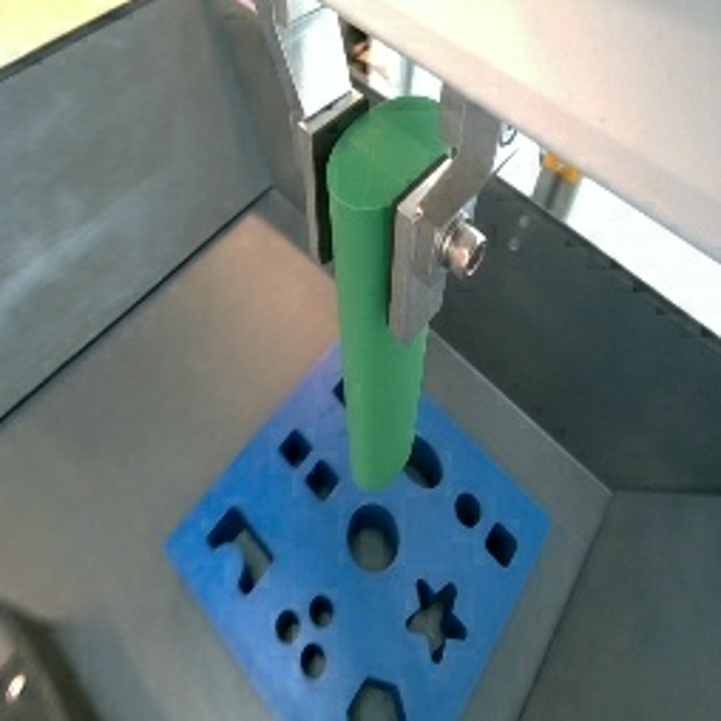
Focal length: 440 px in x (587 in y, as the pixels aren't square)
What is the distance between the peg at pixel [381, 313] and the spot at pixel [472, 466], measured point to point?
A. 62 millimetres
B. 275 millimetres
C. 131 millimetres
B
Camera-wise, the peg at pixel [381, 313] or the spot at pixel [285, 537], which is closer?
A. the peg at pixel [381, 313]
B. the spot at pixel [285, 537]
A
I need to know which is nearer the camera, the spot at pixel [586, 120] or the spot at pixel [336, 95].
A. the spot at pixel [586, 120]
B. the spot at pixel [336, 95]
A
